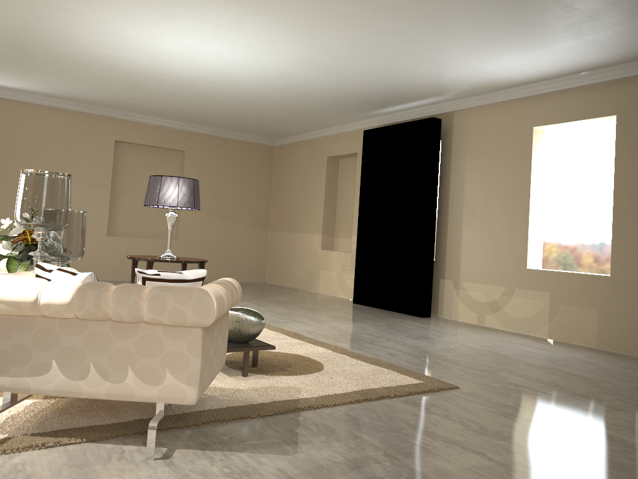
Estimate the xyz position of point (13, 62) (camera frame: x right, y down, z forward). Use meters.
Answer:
(-3.17, -1.84, 5.70)

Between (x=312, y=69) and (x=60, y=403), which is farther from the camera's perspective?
(x=312, y=69)

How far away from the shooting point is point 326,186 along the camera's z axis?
7.99m

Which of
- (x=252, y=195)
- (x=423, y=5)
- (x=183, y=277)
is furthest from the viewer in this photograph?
(x=252, y=195)

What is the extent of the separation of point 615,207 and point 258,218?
5.63 meters

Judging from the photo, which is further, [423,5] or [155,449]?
[423,5]

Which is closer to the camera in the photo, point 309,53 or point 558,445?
point 558,445

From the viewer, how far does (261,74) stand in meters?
5.55

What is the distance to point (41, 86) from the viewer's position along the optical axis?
263 inches

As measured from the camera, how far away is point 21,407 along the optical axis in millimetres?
2217

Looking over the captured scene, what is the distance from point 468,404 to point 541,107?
11.3ft

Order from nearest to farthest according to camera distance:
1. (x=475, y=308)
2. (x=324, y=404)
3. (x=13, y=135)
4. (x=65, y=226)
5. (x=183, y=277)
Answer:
(x=183, y=277) < (x=324, y=404) < (x=65, y=226) < (x=475, y=308) < (x=13, y=135)

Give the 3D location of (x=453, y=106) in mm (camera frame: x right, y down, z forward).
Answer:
(1463, -1446, 6001)

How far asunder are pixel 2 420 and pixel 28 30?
3.84 m

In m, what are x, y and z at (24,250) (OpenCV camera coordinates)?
(-1.78, 0.06, 3.38)

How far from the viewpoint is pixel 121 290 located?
74.1 inches

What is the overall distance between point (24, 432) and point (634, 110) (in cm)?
470

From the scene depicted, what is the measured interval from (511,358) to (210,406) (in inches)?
95.4

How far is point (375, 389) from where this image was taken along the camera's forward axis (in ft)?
9.35

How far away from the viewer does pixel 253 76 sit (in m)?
5.64

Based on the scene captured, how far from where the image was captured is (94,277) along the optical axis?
1.99 meters

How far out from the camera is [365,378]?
3.06 m

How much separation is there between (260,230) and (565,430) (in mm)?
7001
